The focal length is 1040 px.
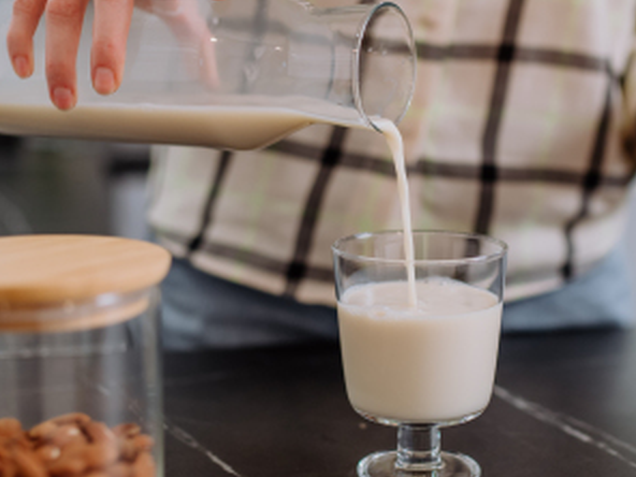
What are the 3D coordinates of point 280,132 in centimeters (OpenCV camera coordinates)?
(-3, -8, 79)

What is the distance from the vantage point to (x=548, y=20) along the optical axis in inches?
43.1

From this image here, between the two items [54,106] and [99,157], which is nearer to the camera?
[54,106]

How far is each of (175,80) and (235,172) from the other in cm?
35

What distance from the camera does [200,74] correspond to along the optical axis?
76 cm

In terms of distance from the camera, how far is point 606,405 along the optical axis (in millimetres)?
867

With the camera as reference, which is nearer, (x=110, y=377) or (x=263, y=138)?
(x=110, y=377)

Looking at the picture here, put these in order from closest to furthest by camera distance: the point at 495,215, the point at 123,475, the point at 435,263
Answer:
the point at 123,475
the point at 435,263
the point at 495,215

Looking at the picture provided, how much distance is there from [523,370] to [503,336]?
137 millimetres

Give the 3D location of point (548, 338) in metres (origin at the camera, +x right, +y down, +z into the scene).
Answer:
(0.24, 0.10, 1.07)

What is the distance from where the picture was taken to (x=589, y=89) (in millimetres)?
1121

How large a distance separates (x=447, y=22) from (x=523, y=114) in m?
0.13

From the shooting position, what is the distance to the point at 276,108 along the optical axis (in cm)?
76

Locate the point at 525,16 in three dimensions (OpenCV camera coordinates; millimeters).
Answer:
(220, -236, 1096)

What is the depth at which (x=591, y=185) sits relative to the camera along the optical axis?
115cm

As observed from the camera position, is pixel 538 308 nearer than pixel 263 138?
No

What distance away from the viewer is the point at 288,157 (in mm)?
1099

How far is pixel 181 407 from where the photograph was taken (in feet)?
2.81

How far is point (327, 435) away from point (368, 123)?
239 millimetres

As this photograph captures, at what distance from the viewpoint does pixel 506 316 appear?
3.69 feet

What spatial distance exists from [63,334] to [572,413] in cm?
46

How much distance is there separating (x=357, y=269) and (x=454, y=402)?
0.37 feet

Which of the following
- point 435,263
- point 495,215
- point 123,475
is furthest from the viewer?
point 495,215
